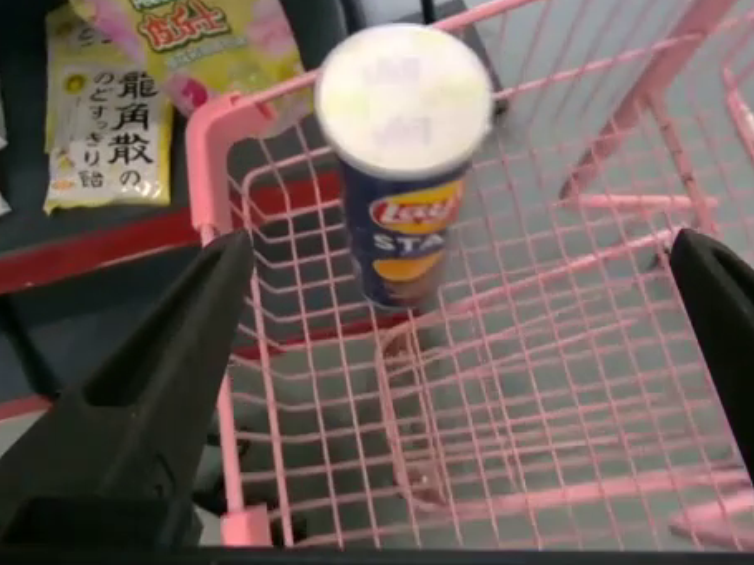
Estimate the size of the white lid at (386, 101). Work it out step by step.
True span ≈ 6.5 cm
Endpoints: (315, 101), (491, 101)
Span in pixels = 491 - 315 = 176 px
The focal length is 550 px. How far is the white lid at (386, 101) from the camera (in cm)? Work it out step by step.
Distance = focal length × true span / span in pixels = 550 × 6.5 / 176 = 20.3 cm
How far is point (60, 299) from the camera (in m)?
0.951
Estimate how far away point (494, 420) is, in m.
0.893
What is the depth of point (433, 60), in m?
0.207
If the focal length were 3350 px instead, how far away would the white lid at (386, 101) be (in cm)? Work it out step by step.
Distance = focal length × true span / span in pixels = 3350 × 6.5 / 176 = 123.7 cm
